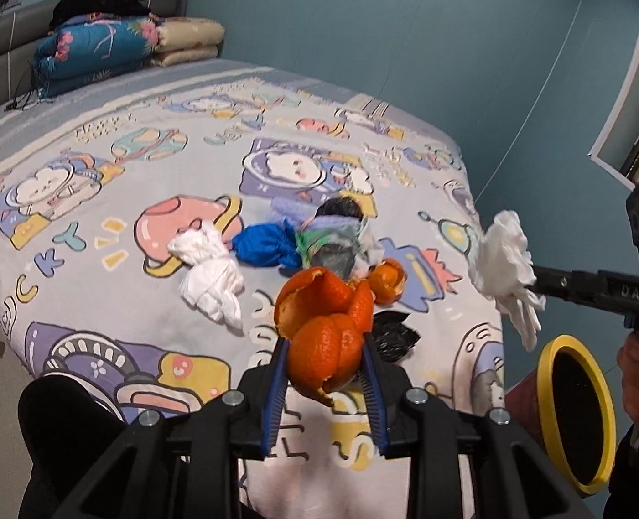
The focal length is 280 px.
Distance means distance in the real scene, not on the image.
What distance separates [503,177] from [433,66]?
2.532ft

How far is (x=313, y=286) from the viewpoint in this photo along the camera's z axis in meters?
0.123

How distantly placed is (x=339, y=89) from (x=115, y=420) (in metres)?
1.709

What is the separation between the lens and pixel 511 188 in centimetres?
118.9

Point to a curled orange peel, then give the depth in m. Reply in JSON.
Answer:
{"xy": [324, 325], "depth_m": 0.106}

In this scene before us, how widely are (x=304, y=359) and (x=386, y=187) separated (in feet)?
1.777

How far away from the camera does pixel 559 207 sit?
2.436 feet

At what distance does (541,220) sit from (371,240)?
934 mm

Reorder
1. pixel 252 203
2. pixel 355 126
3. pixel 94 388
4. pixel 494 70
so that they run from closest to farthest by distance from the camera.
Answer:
pixel 94 388
pixel 252 203
pixel 355 126
pixel 494 70

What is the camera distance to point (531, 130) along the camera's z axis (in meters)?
1.118

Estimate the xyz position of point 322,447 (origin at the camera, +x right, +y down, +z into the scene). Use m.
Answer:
(0.002, 0.158, 0.198)

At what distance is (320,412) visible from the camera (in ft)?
0.721

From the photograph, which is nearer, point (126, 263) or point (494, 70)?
point (126, 263)

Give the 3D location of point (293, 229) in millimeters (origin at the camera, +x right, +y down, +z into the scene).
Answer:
(-30, -35, 328)

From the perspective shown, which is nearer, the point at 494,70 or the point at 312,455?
the point at 312,455

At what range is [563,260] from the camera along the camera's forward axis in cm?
64.6

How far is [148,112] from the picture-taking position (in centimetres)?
59.7

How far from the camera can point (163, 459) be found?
5.4 cm
